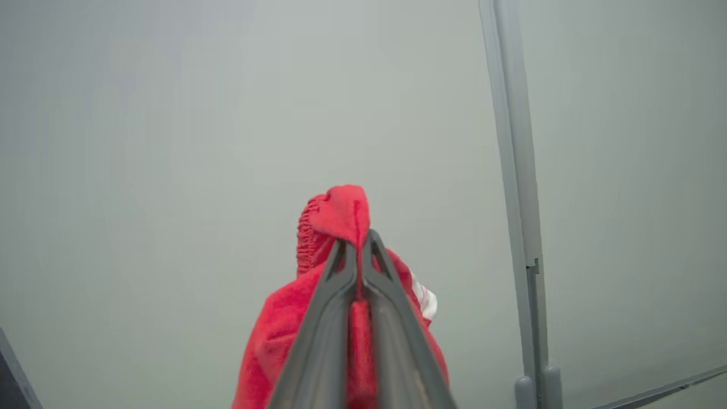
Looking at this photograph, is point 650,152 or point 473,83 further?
point 650,152

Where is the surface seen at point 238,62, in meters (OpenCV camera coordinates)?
(-0.202, -0.250, 0.444)

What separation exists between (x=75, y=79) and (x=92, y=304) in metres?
0.377

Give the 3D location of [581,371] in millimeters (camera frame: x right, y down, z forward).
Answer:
(502, 355, 621)

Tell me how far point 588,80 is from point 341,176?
0.506 meters

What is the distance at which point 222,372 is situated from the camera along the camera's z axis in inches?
20.42

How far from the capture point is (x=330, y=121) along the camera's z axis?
47.8cm

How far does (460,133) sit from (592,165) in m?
0.288

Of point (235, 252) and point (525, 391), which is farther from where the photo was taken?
point (525, 391)

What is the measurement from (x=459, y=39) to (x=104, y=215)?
26.68 inches

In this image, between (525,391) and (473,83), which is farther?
(525,391)

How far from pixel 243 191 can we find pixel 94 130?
25.2cm

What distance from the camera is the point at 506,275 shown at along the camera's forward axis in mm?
559

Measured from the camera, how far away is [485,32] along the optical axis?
48.3 cm

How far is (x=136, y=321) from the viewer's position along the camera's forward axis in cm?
48.6

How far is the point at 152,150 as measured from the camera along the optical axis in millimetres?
449

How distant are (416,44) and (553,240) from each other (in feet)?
1.518

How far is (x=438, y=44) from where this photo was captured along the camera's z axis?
478 millimetres

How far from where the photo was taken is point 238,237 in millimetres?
488

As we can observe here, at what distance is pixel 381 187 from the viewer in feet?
1.655

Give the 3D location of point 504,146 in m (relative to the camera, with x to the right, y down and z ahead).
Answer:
(0.266, -0.135, 0.524)
